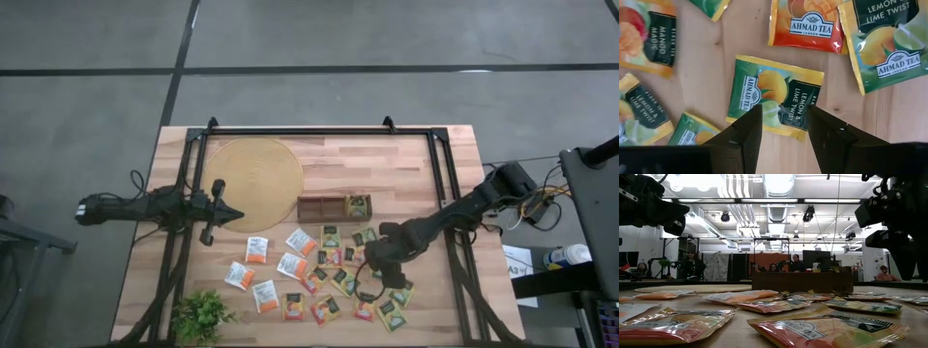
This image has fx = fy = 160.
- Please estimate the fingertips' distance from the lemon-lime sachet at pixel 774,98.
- 3.3 centimeters
